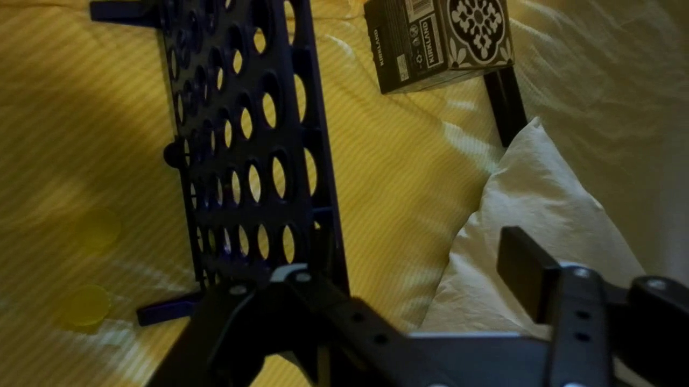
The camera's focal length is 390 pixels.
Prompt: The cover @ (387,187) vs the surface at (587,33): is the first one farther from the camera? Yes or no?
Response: no

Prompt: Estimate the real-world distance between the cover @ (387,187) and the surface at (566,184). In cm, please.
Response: 22.3 cm

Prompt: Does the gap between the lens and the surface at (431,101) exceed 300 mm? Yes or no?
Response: yes

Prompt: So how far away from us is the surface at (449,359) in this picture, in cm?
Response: 8.8 cm

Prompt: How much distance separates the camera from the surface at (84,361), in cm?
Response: 30.7 cm

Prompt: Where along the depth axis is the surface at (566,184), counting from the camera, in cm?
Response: 49.7 cm

